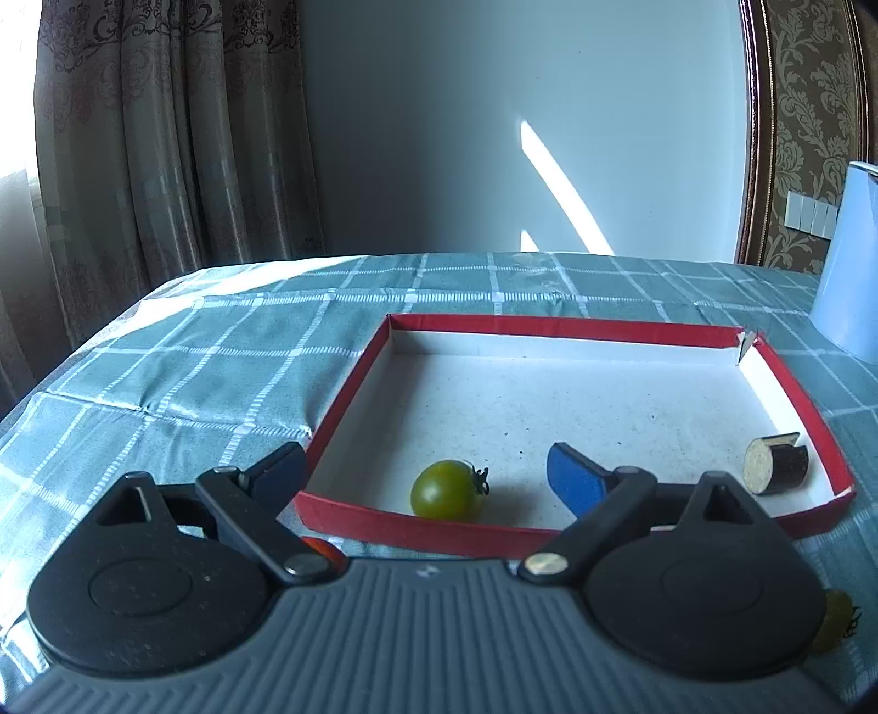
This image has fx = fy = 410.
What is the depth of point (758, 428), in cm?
21.9
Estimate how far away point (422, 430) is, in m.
0.26
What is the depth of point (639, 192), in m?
0.88
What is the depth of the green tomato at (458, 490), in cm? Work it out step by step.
True size ≈ 3.6 cm
Edge pixels: (411, 488), (489, 492)
Size in the image = √((489 - 411)² + (492 - 488)²) = 78 px
Distance = focal length · true size / size in the image = 410 · 3.6 / 78 = 18.9 cm
